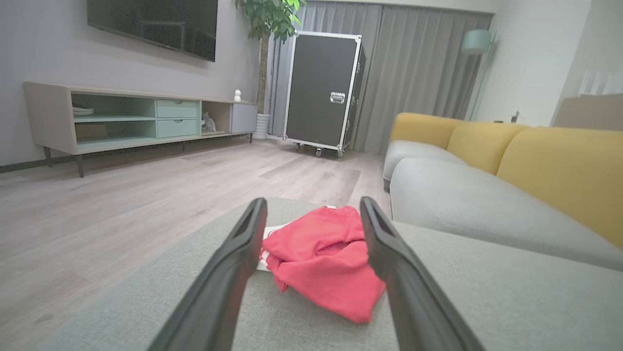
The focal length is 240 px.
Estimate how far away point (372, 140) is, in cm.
358.4
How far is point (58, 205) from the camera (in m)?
1.018
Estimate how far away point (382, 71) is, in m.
3.328
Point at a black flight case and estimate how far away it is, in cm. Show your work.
Location: (323, 92)
Edges: (314, 147), (330, 33)
Span in the image = sqrt((330 - 314)^2 + (147 - 33)^2) = 115 px
True span: about 116.7 cm
Distance from the camera = focal length * true span / span in the image = 240 * 116.7 / 115 = 243.5 cm
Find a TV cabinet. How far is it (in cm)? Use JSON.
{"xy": [140, 119], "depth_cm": 160.5}
